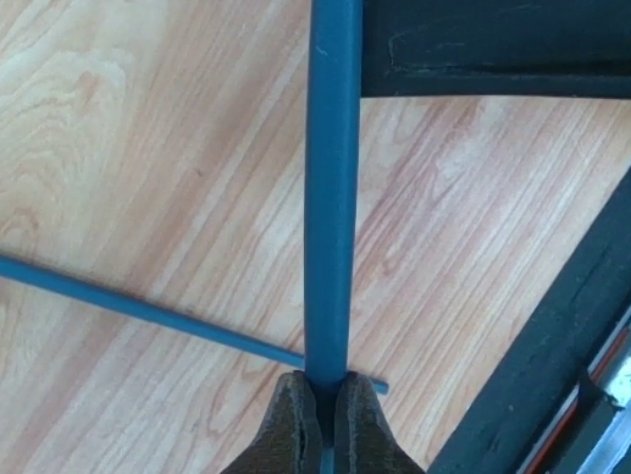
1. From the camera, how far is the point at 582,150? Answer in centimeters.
About 27.9 cm
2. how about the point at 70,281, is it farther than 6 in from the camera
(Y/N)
Y
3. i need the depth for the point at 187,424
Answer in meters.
About 0.277 m
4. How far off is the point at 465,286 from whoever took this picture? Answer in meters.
About 0.280 m
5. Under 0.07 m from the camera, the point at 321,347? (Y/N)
N
